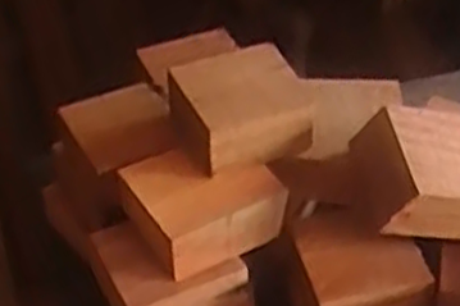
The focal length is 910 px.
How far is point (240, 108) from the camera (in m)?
0.42
